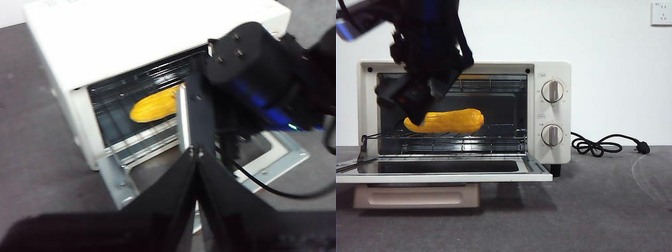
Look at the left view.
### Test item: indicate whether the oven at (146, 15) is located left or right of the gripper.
left

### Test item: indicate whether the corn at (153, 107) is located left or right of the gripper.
left

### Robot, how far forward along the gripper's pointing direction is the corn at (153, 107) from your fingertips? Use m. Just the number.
0.297

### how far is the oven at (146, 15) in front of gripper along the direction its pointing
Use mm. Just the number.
341

